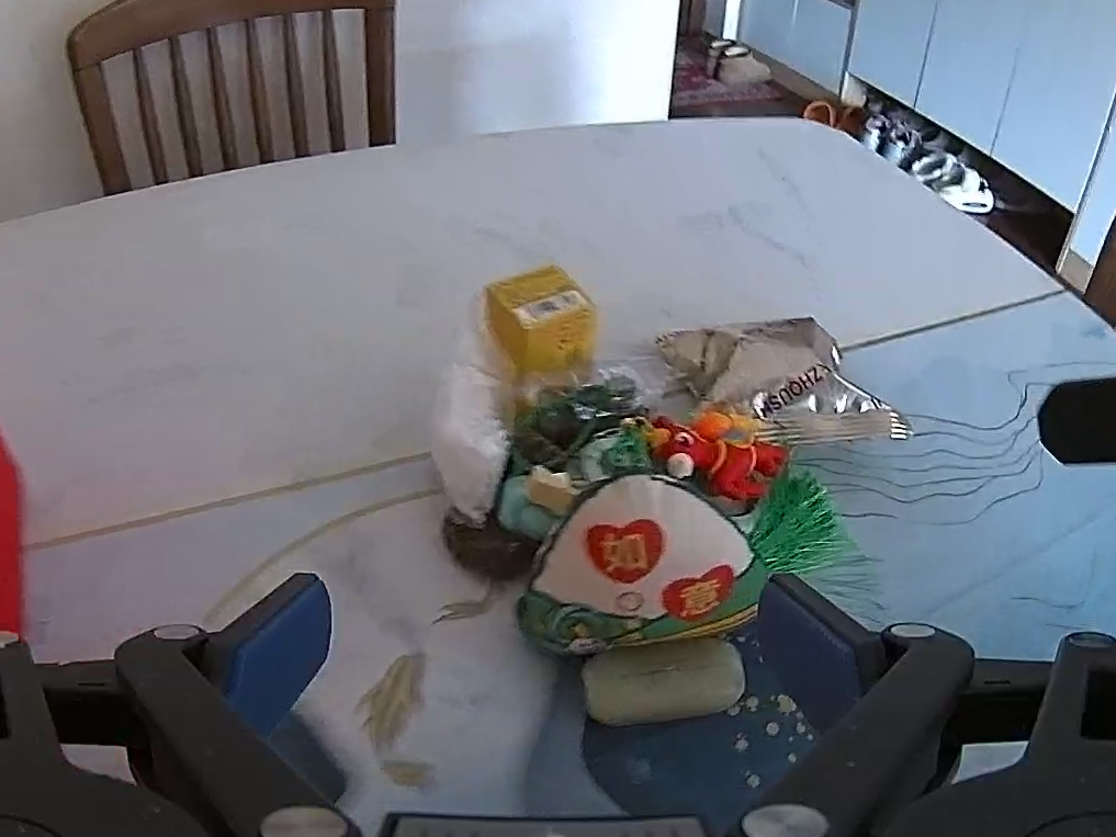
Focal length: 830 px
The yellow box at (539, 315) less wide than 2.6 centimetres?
no
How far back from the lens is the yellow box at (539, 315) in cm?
29.5 centimetres
